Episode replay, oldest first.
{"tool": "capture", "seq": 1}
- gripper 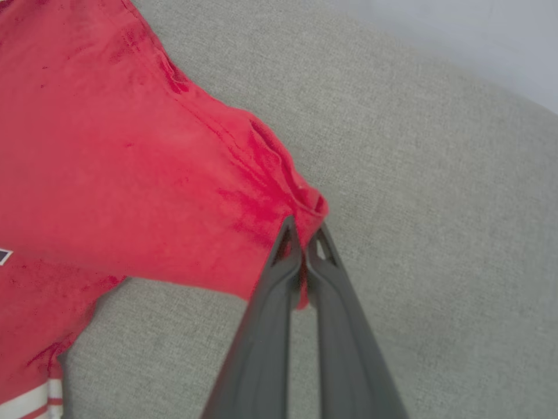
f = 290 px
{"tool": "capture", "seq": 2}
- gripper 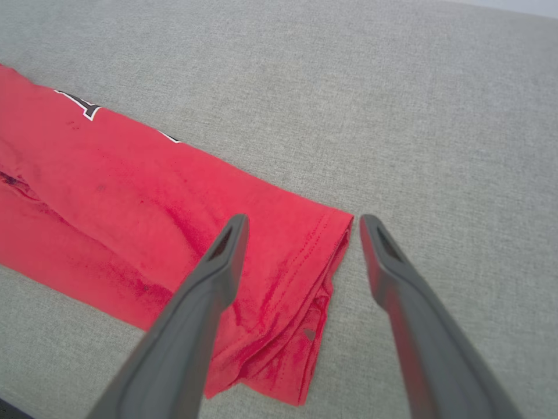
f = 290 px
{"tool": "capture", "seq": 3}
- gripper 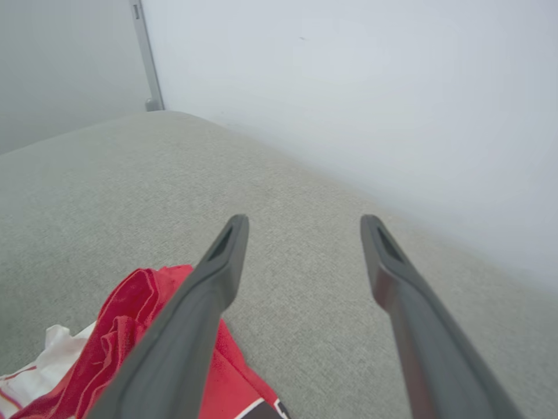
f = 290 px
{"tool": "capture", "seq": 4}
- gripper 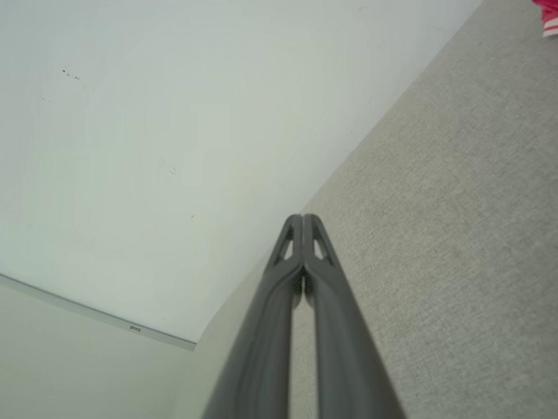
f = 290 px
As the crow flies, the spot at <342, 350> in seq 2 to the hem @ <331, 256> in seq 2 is 5.8 centimeters.
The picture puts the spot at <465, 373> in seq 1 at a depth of 18.4 centimeters.
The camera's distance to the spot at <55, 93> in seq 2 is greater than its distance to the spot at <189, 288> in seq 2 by 18.7 centimeters.
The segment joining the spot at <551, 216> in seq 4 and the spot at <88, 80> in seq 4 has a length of 75.6 centimeters.
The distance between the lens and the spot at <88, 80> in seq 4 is 59.4 centimeters.
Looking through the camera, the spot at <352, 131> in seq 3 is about 54.0 centimeters away.
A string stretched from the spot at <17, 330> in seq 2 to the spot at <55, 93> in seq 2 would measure 20.0 centimeters.
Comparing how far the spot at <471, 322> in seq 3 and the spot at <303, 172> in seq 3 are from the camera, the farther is the spot at <303, 172> in seq 3.
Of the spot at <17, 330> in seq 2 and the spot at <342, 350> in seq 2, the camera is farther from the spot at <17, 330> in seq 2.
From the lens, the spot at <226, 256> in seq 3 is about 8.7 centimeters away.
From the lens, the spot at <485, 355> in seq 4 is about 14.1 centimeters away.
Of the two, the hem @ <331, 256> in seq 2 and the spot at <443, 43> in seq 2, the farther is the spot at <443, 43> in seq 2.
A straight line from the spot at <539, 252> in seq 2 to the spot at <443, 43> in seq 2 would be 21.6 centimeters long.
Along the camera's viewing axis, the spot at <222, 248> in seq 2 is 9.2 centimeters out.
